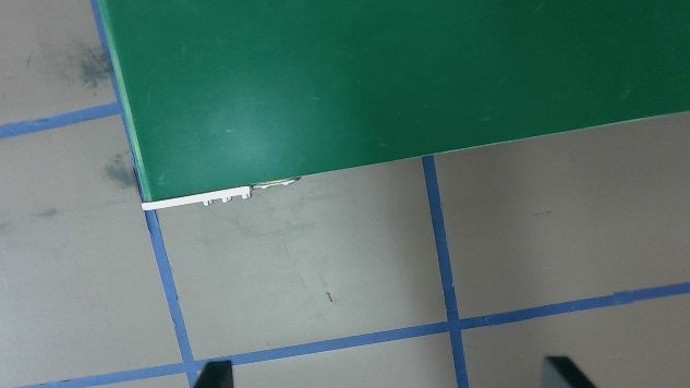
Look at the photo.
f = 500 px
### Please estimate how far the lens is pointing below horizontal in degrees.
79

